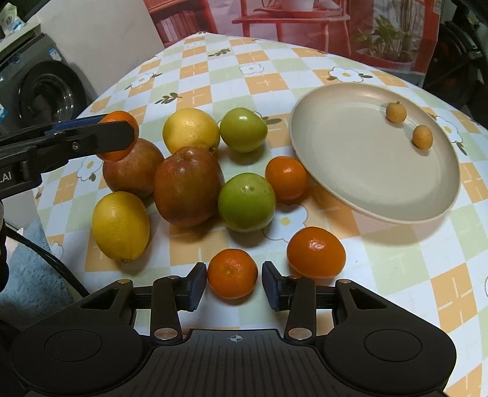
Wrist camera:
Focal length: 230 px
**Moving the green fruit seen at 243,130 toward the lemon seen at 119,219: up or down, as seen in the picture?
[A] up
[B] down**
[B]

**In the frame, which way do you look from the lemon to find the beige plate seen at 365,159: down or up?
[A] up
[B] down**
[A]

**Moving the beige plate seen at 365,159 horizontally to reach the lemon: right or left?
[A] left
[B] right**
[A]

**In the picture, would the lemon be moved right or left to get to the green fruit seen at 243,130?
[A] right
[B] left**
[A]

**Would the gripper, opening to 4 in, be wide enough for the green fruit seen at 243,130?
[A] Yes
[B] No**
[A]

